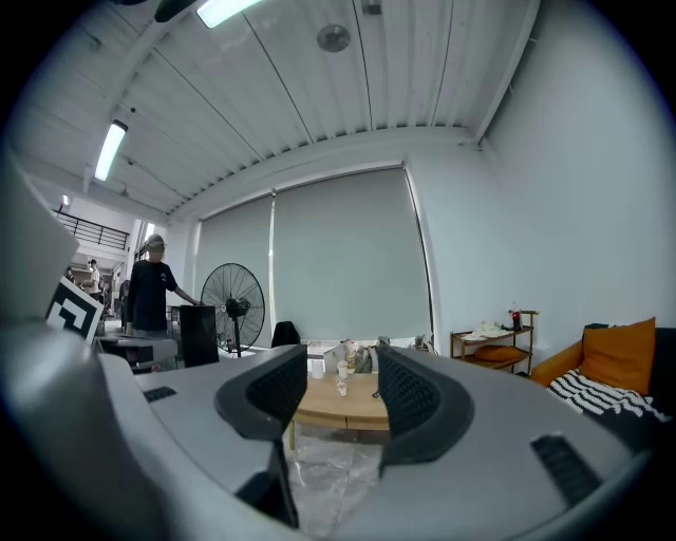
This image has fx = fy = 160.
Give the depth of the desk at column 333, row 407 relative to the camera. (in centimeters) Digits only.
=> 73.9
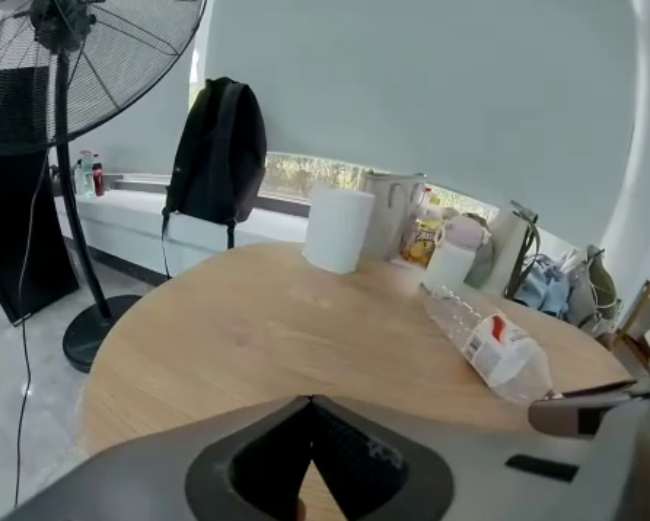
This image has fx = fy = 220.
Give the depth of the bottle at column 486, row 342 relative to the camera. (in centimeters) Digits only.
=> 19.4
